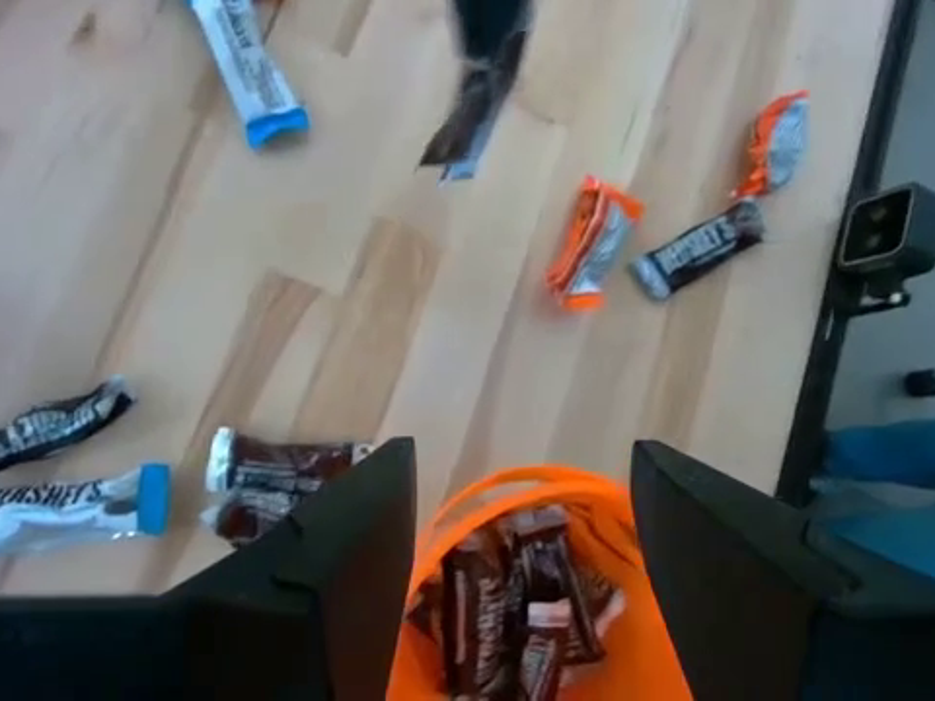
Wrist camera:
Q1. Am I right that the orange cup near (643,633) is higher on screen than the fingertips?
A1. no

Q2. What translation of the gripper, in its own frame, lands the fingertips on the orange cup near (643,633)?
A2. right: 7.3 centimeters, down: 17.1 centimeters and forward: 14.0 centimeters

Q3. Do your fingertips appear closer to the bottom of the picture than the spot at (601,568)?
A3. no

